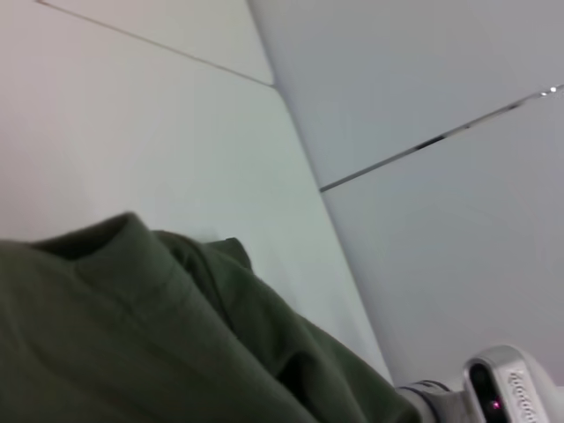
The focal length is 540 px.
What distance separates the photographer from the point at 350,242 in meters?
0.846

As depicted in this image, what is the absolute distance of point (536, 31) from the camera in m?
0.709

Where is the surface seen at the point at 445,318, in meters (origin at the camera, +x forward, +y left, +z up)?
(0.796, -0.250, -0.153)

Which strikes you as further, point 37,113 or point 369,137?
point 369,137

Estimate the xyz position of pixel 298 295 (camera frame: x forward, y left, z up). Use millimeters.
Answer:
(648, -27, -97)

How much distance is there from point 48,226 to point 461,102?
59.5 centimetres

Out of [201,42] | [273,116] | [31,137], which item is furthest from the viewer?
[273,116]

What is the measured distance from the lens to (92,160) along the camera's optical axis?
422mm

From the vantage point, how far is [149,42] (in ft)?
1.876

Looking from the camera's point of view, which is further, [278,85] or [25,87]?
[278,85]

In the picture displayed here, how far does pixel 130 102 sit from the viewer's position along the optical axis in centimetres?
50.0

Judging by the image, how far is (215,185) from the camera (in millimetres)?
578

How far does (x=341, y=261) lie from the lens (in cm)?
82.1

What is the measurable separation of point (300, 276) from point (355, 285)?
0.643 feet

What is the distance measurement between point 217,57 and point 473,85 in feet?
1.161

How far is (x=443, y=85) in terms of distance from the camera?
2.514 ft

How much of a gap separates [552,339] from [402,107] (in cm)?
38.3
